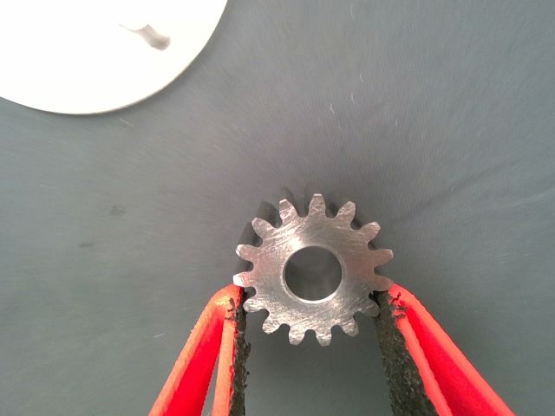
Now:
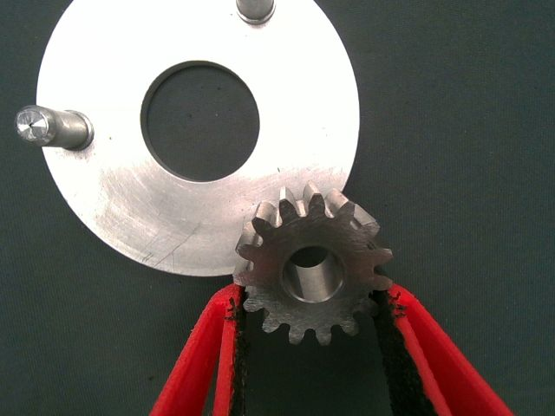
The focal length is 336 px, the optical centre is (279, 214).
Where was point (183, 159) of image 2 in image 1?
out of view
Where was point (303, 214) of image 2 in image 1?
moved
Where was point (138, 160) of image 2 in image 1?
out of view
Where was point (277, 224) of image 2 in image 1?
moved
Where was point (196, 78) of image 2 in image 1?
out of view
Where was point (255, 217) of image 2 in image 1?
moved
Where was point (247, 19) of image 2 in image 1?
out of view
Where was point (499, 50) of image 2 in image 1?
out of view
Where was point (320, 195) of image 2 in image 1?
moved
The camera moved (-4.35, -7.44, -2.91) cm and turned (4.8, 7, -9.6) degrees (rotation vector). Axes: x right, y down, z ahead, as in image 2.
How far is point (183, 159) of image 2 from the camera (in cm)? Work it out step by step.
Match in image 1: out of view, so can't triangulate
Estimated depth ≈ 14.9 cm
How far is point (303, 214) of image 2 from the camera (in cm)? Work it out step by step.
Match in image 1: it moved, so can't triangulate
Estimated depth ≈ 8.1 cm
